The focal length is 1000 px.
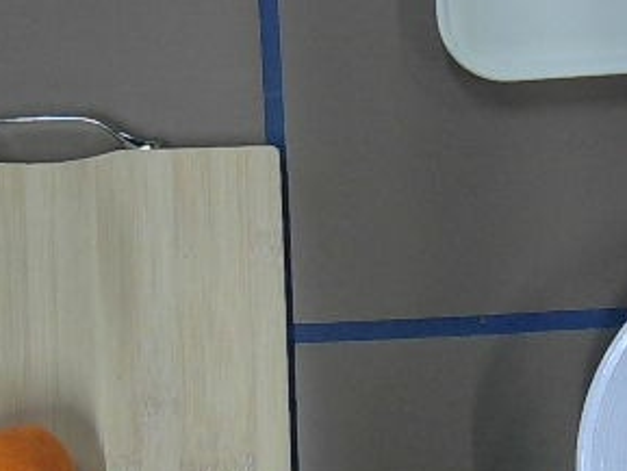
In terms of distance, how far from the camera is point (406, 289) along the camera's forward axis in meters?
0.517

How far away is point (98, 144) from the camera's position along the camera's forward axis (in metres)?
0.513

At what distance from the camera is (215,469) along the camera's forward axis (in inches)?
19.83

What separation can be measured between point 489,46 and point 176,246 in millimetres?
188

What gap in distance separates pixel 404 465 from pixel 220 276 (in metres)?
0.136

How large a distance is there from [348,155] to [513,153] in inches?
3.32

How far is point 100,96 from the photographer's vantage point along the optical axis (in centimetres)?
51.5

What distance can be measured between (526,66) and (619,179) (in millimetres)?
75

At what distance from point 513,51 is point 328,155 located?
0.107 m

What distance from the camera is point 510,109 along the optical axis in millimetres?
521

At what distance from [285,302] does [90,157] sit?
12.4 cm

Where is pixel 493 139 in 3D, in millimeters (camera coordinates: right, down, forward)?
(92, -49, 520)

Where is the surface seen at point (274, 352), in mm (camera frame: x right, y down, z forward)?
(-20, 59, 506)

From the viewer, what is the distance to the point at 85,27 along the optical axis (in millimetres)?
516

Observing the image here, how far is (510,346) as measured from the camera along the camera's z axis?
0.518 metres

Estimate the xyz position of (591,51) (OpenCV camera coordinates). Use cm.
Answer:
(14.1, -9.3, 52.1)

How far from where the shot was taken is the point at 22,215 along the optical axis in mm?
504

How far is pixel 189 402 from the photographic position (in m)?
0.504
